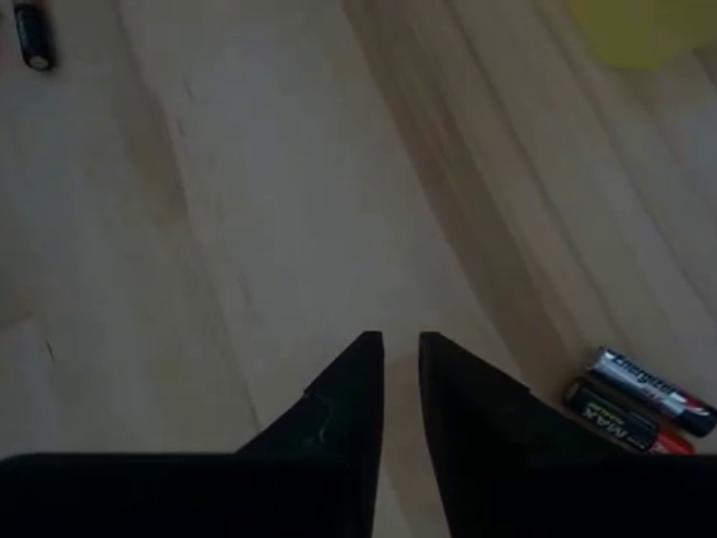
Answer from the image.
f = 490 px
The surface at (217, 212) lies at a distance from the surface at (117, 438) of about 11.5 cm.
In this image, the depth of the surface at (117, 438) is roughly 22.0 cm.
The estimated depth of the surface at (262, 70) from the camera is 25.1 cm.
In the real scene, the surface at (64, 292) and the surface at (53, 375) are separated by 4.1 cm, point to point.
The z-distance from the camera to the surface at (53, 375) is 22.9 cm.
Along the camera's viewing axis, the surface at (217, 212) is 23.7 cm out.
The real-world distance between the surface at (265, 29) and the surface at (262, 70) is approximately 2.5 cm.
